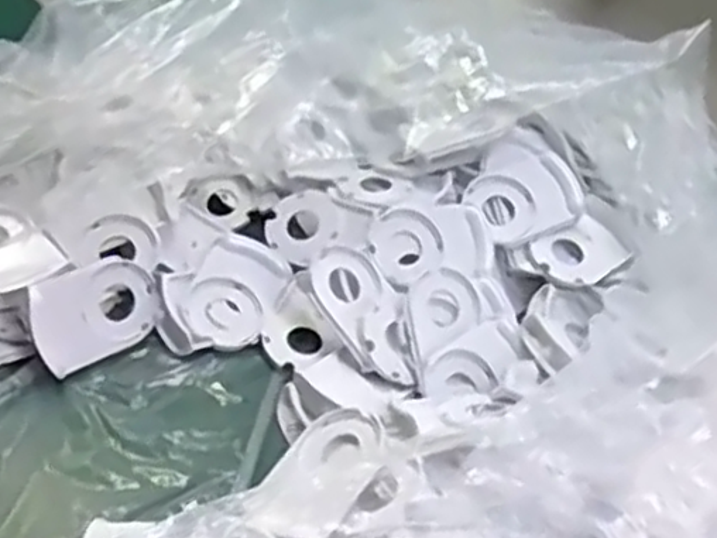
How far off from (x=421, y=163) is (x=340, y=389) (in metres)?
0.195

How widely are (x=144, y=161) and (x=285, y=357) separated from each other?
158 mm

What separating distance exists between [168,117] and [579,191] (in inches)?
11.55

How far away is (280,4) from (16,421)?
345mm

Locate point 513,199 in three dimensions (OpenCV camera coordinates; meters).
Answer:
(0.111, -0.049, 0.648)

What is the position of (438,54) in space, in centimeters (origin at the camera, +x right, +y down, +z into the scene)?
(5.9, -15.9, 67.2)

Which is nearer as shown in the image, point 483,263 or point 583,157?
point 483,263

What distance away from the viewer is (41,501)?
0.473m

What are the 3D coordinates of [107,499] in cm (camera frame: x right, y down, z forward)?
(-13.5, 12.4, 48.0)

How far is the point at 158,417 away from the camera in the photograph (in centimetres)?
53.0

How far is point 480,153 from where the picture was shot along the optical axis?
2.189 feet

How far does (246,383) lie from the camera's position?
1.841 ft

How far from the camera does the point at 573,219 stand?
64.4 centimetres

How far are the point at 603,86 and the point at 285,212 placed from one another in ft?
0.805

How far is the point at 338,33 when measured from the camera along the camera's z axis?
0.673m

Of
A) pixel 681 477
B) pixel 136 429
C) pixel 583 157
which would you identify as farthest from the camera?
pixel 583 157

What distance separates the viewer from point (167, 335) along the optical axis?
579mm

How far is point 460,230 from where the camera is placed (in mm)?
616

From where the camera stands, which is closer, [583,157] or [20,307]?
[20,307]

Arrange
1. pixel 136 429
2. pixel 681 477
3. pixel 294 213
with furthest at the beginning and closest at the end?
pixel 294 213 → pixel 136 429 → pixel 681 477

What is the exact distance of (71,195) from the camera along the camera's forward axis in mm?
589

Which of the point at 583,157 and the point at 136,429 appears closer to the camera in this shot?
the point at 136,429

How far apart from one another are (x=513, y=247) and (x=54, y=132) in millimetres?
314
